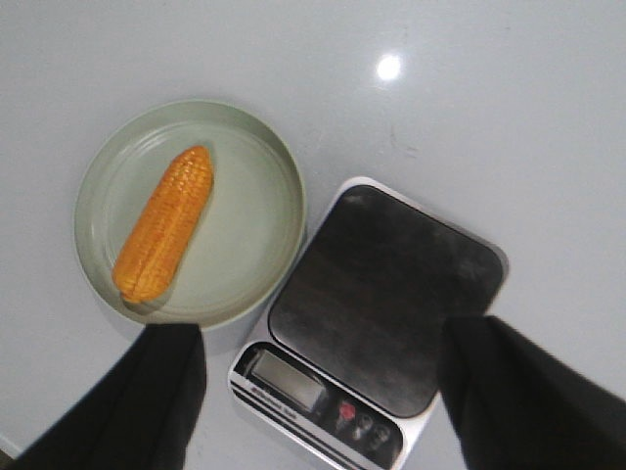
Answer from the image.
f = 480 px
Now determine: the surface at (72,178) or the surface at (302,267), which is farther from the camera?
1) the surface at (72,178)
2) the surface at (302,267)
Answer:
1)
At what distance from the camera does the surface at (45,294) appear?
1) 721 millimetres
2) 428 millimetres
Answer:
2)
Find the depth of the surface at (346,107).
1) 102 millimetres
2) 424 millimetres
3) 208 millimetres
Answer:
2)
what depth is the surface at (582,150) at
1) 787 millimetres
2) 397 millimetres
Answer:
2)
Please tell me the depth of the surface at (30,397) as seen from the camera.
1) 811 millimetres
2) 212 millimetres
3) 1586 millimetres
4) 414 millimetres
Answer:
4)
